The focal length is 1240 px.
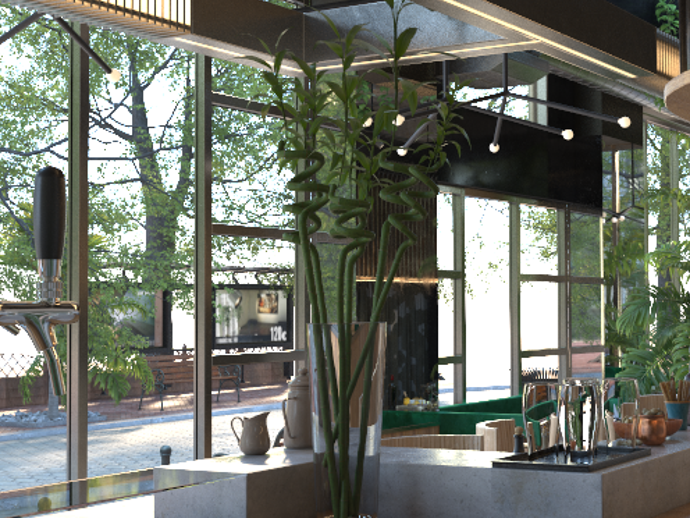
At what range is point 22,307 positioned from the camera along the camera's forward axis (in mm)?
1137

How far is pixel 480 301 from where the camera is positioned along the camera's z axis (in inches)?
416

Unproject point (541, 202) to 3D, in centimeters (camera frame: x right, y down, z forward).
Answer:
(183, -53, 1143)

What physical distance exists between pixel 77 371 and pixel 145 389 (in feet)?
1.84

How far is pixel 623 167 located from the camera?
12068 mm

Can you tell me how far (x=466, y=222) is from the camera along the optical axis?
10429 mm

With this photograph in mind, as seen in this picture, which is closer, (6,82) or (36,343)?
(36,343)

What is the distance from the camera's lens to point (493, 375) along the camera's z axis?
1072 cm

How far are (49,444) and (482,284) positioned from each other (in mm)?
4655

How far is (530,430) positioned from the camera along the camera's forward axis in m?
3.09

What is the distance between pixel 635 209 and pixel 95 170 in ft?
21.8

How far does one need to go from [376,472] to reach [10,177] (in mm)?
4161

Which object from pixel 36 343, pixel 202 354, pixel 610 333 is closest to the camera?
pixel 36 343

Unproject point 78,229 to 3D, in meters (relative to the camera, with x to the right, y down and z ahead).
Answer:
(-1.42, -0.16, 7.03)

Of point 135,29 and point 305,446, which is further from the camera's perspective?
point 305,446

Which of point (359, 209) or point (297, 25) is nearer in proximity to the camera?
point (359, 209)

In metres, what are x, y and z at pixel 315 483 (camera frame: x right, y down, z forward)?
(-0.07, 0.56, 3.14)

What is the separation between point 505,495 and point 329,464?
0.44 m

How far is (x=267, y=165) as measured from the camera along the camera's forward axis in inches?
330

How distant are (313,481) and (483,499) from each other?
494 millimetres

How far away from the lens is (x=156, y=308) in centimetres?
755

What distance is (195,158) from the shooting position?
7.85 m

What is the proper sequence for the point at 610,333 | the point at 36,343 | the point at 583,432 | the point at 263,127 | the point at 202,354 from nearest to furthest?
the point at 36,343 < the point at 583,432 < the point at 202,354 < the point at 263,127 < the point at 610,333
